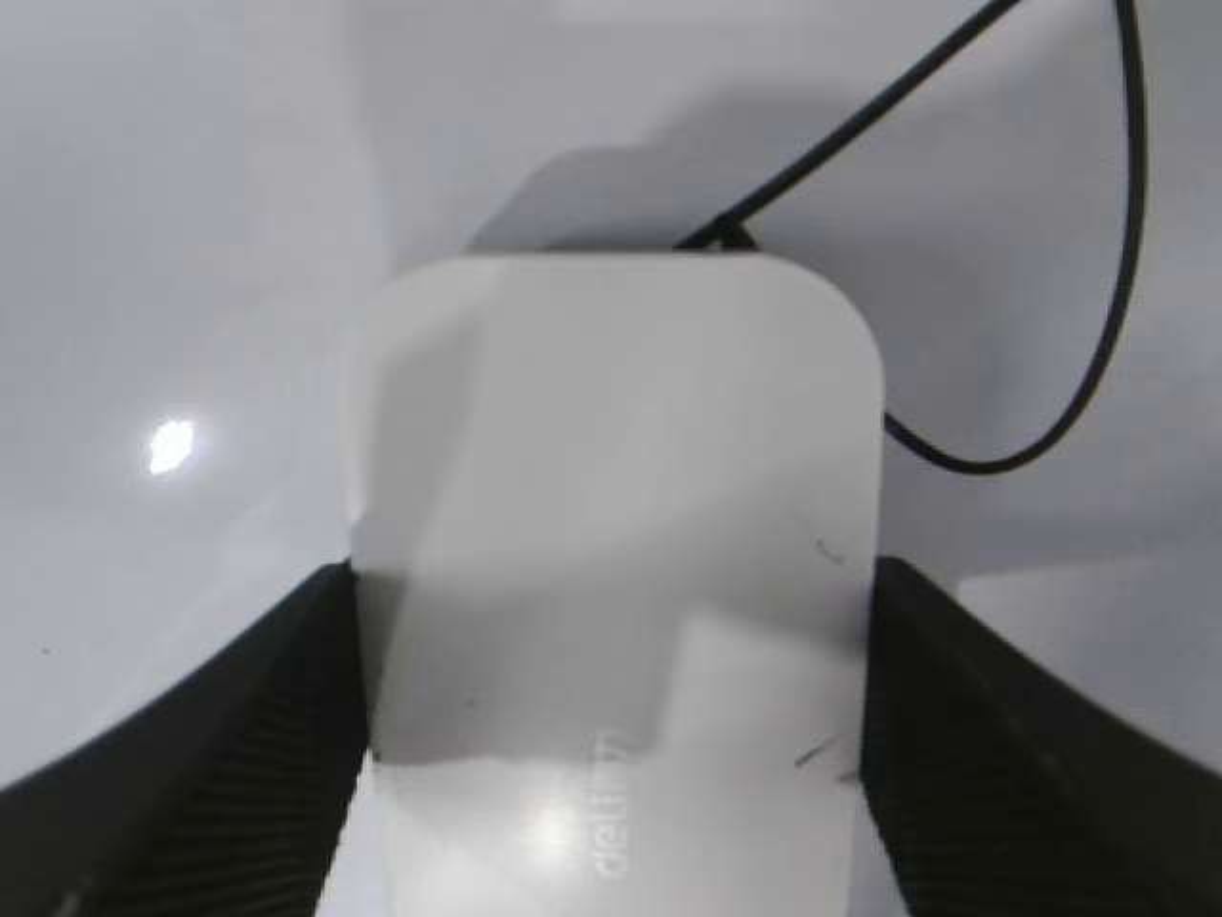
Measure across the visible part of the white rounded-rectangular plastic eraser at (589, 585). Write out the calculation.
Physical size ≈ 6.0 cm
Opposite edges: (358, 585), (869, 585)
Apparent size = 869 − 358 = 511 px
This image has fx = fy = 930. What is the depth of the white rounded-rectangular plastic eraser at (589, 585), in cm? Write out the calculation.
Distance from the camera = focal length × physical size / apparent size = 930 × 6.0 / 511 = 10.9 cm
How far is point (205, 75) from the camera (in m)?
0.128
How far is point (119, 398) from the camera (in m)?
0.140
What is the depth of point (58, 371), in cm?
14.0
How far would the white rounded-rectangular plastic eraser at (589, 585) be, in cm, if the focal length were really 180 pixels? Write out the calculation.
Distance from the camera = focal length × physical size / apparent size = 180 × 6.0 / 511 = 2.1 cm
